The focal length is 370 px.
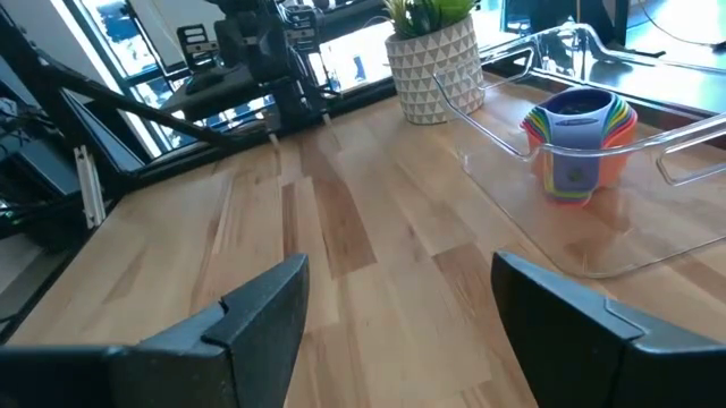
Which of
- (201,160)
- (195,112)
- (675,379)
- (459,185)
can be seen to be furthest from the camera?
(201,160)

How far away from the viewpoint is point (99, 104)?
2.198 feet

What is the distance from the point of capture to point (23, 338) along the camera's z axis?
15.40 inches

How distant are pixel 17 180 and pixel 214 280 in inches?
23.54

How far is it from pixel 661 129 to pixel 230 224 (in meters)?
0.500

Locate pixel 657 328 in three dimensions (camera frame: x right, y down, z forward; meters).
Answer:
(0.050, 0.022, 0.064)

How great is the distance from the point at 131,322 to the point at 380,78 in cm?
64.9

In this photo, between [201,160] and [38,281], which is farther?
[201,160]

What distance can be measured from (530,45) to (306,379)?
62.0 cm

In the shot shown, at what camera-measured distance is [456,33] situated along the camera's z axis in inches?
19.05

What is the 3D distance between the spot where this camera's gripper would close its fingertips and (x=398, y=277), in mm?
204

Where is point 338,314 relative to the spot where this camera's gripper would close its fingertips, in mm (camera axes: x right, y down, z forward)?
(-36, 69, 185)

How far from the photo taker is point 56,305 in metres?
0.429

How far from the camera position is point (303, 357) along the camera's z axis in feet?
0.879

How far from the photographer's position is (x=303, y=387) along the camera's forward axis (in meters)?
0.248

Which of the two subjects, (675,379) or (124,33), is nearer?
(675,379)

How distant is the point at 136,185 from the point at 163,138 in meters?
0.114

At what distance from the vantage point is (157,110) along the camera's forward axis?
64.4 centimetres

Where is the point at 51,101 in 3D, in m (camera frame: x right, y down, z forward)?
(-0.525, -0.171, 0.598)

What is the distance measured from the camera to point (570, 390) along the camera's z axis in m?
0.072

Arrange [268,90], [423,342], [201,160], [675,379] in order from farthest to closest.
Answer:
[201,160]
[268,90]
[423,342]
[675,379]

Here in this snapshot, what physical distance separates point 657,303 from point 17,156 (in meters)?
0.955

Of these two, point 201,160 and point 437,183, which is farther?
point 201,160

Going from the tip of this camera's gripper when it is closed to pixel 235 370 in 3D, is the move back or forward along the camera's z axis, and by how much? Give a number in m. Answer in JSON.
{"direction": "back", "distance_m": 0.050}

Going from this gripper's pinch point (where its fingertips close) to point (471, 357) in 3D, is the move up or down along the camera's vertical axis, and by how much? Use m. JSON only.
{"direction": "down", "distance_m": 0.078}

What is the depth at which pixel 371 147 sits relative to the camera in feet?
1.791

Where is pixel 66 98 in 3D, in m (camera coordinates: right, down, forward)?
(-0.508, -0.179, 0.606)
